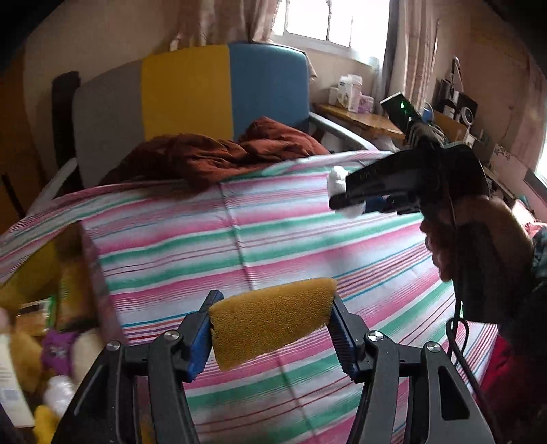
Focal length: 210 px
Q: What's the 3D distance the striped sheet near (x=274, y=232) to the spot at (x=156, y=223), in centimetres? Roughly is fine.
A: It comes to 17 cm.
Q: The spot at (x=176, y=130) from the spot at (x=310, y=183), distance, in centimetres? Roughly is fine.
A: Best guess: 67 cm.
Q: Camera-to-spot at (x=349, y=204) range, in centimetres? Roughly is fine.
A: Estimated at 22 cm.
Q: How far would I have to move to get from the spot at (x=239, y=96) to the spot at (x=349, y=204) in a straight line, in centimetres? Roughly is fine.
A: 78 cm
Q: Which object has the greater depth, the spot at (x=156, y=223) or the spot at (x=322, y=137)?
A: Farther: the spot at (x=322, y=137)
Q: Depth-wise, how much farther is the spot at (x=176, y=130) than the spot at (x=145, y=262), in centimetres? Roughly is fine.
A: That's about 50 cm.
